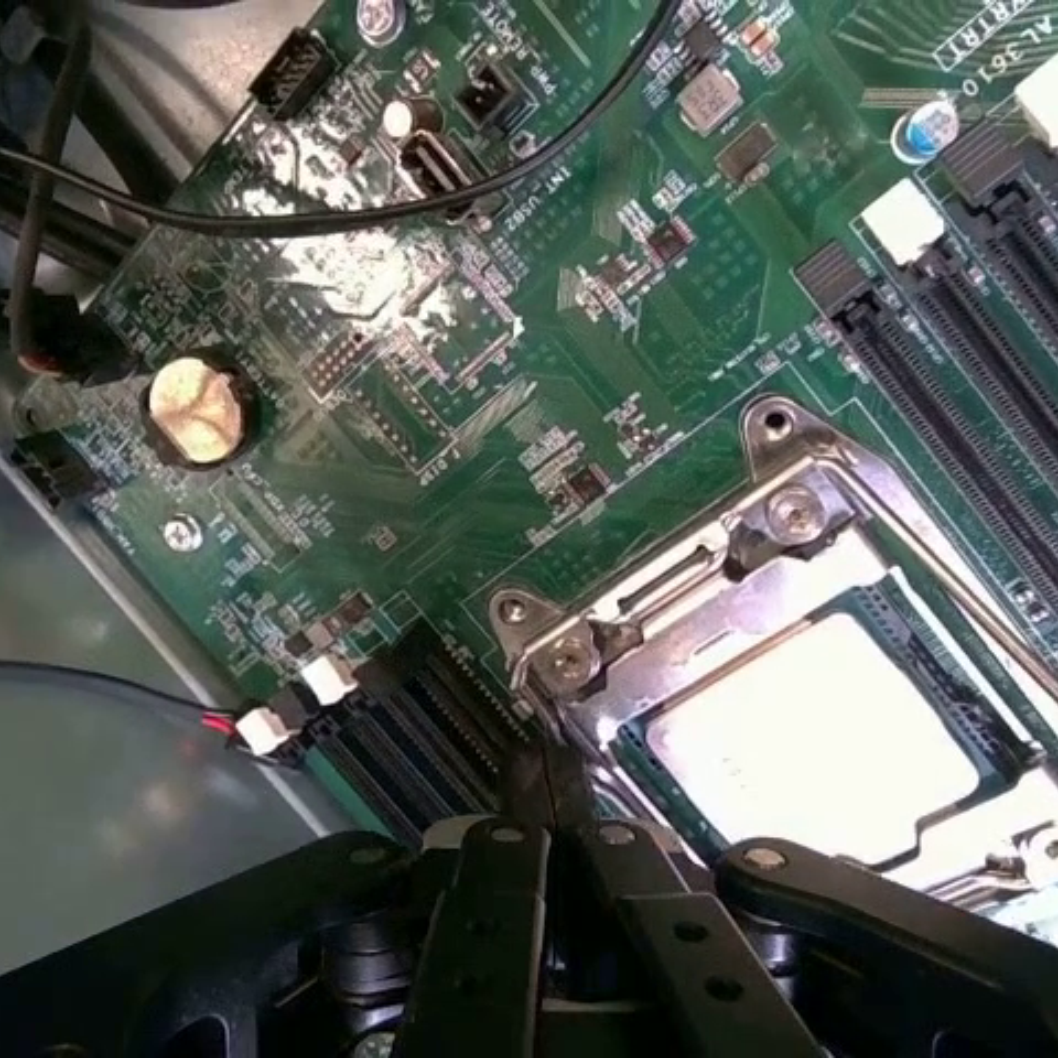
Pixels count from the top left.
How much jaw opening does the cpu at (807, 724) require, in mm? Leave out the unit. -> 43
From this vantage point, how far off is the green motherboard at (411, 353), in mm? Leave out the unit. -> 152
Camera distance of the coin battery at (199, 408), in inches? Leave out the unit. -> 6.4
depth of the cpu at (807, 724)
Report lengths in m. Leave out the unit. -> 0.144
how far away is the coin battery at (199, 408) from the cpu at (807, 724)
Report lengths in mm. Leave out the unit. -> 122
